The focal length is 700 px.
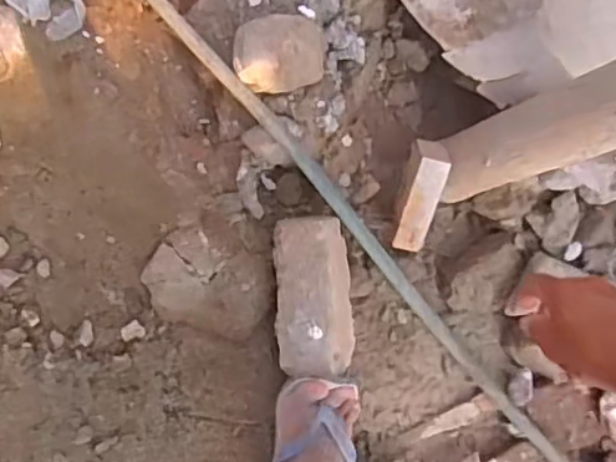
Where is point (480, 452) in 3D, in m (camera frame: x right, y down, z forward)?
(0.224, 0.297, 1.003)

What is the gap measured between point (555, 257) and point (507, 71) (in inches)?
9.92

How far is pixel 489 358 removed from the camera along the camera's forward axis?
3.320 feet

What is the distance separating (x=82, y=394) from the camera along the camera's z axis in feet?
2.973

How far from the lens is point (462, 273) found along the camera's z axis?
0.977m

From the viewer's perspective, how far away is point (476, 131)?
34.64 inches

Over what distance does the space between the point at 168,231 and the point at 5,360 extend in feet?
0.916

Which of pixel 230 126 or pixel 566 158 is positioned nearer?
pixel 566 158

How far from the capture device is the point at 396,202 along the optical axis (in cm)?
99.0

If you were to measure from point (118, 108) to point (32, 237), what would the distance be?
0.699 ft

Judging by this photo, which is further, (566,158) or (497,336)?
(497,336)

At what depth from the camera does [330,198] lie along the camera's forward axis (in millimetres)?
935

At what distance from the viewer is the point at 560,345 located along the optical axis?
55.8 cm

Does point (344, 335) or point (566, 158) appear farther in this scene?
point (344, 335)

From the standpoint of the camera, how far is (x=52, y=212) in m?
0.927

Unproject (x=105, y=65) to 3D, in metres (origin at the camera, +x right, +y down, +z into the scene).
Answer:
(-0.286, -0.232, 0.944)

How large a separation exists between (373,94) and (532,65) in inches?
8.08

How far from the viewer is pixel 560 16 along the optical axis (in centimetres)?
86.4

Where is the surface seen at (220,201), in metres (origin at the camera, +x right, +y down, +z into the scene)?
(-0.122, -0.041, 0.949)

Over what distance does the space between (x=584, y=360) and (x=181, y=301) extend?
537 mm

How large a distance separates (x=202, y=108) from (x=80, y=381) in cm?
41.2
